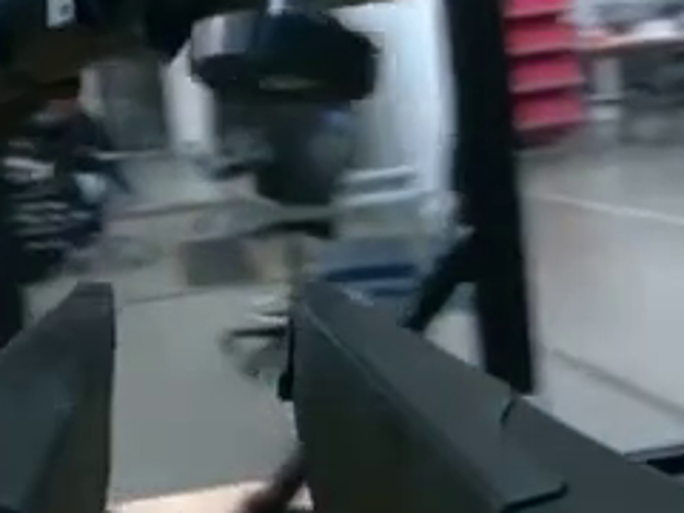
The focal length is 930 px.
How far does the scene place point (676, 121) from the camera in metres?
5.05

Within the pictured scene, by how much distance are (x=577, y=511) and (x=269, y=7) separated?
0.23 m

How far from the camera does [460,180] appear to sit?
693mm

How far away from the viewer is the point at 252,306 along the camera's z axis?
14.461 feet

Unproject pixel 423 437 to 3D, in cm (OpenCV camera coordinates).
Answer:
(0.6, 1.3, 7.4)

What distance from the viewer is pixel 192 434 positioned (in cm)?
312.5

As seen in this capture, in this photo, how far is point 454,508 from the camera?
0.07m

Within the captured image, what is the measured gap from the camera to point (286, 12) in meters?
0.27

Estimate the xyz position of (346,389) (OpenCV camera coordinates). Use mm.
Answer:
(0, 12, 89)

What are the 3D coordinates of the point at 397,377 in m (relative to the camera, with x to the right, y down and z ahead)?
(0.004, 0.010, 0.083)

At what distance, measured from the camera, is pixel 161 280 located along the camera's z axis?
447.3 cm

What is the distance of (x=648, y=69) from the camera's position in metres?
4.97

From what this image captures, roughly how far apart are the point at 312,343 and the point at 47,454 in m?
0.04

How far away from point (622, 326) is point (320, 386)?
146.81 inches

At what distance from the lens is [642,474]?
0.234ft
